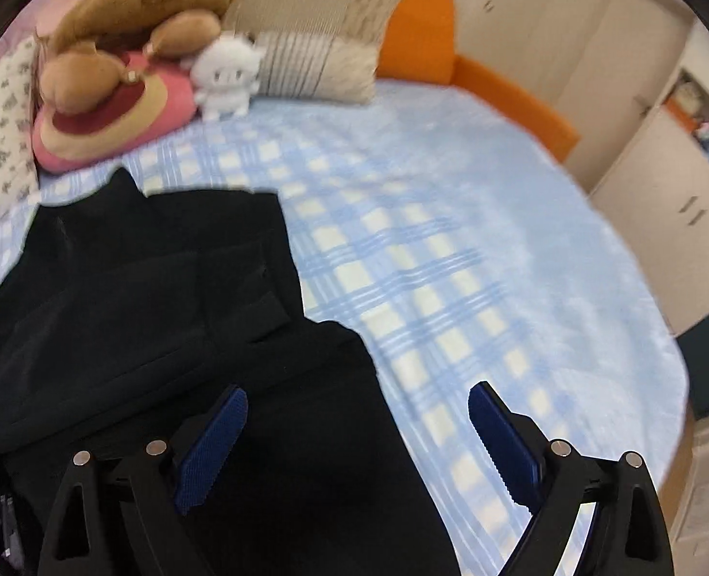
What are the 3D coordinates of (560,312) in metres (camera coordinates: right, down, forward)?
(0.268, 0.028, 0.318)

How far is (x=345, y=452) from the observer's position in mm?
181

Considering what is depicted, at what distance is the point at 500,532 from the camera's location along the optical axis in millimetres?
167

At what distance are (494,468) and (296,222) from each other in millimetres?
304

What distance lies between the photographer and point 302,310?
0.23m

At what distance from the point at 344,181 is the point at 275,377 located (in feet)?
0.90

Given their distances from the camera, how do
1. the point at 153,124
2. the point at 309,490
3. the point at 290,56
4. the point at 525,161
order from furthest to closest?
the point at 525,161 > the point at 290,56 > the point at 153,124 > the point at 309,490

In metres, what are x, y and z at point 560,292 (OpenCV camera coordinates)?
(0.283, 0.001, 0.338)

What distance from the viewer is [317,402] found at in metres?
0.20

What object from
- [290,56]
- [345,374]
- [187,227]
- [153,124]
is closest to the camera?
[345,374]

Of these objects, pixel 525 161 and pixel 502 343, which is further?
pixel 525 161

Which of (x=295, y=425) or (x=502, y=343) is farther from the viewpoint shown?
(x=502, y=343)

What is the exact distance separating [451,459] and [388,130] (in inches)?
21.50

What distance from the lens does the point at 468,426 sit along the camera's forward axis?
0.22 meters

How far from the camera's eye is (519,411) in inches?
9.22

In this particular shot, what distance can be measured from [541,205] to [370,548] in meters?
0.56

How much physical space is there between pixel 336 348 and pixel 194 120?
51.2 cm

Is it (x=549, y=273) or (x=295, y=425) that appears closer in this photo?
(x=295, y=425)

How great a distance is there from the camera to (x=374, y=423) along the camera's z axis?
0.20m

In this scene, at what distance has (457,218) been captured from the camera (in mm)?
360

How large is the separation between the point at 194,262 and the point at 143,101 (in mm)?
349

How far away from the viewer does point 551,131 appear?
0.59 m

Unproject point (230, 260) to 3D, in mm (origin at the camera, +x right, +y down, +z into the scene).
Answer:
(-108, -25, 244)
